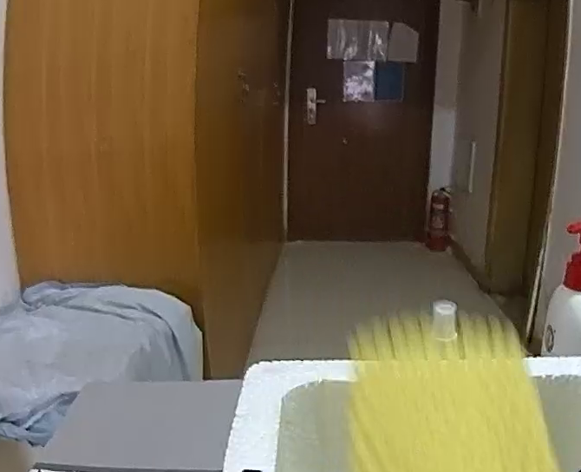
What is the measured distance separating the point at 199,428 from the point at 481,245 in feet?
9.295

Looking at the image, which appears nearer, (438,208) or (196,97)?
(196,97)

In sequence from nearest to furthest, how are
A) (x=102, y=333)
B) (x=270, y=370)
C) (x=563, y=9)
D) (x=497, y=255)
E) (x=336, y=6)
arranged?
(x=270, y=370) < (x=102, y=333) < (x=563, y=9) < (x=497, y=255) < (x=336, y=6)

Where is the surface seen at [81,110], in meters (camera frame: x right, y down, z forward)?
(-0.584, -0.356, 1.367)

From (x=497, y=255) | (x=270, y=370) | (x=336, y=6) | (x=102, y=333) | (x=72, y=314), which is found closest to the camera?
(x=270, y=370)

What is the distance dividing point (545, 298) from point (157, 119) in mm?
1691

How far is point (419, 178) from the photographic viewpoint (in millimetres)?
3893

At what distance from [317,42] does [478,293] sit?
6.986 feet

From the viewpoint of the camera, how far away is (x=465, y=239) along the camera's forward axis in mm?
3376

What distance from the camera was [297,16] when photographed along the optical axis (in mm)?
3686

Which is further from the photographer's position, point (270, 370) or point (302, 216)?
point (302, 216)

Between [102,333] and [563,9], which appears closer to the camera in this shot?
[102,333]

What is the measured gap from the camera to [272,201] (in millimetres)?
3271

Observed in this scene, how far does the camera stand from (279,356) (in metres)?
2.266

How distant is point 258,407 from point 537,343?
87.54 inches

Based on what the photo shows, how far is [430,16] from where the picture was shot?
11.831 ft

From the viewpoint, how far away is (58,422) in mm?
1009

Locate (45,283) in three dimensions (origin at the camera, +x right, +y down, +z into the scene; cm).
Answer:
(-74.3, 10.7, 148.4)

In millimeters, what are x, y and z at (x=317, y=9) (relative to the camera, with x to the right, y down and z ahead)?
(119, -1653, 3665)

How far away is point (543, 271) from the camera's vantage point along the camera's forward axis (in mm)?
2107

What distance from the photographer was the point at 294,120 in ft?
12.687

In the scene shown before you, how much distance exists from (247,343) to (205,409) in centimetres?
175.8
